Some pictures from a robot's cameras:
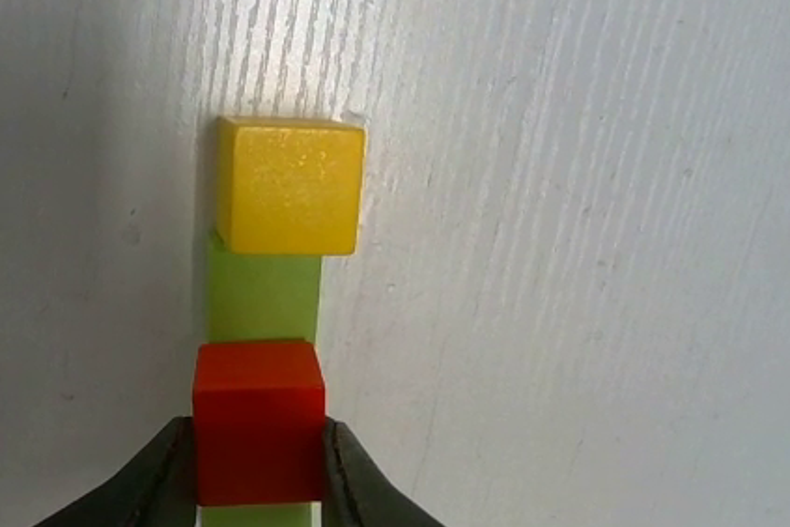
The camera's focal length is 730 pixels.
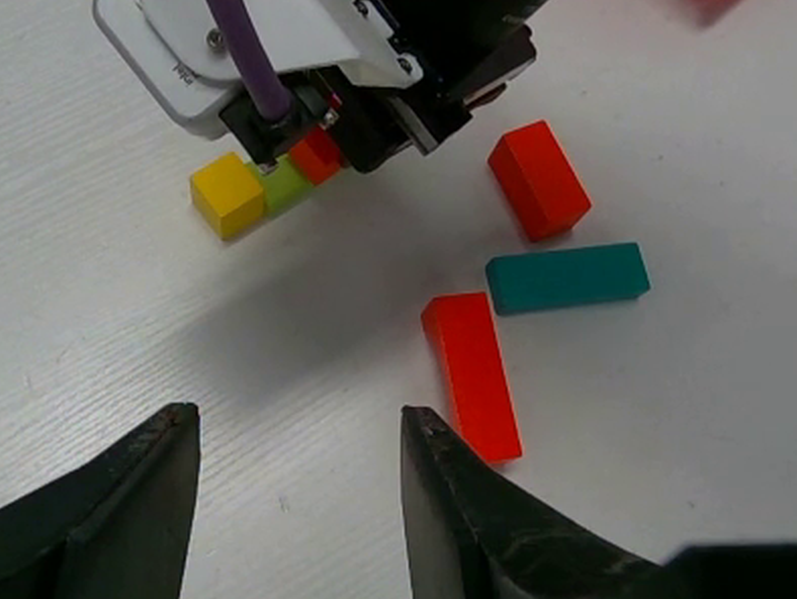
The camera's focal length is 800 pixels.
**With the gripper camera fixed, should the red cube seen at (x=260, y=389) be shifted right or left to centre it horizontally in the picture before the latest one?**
right

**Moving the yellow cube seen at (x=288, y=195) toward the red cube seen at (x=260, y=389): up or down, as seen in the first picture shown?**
down

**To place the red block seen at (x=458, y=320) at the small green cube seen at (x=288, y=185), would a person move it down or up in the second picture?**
up

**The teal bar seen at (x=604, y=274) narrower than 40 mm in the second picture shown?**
Yes

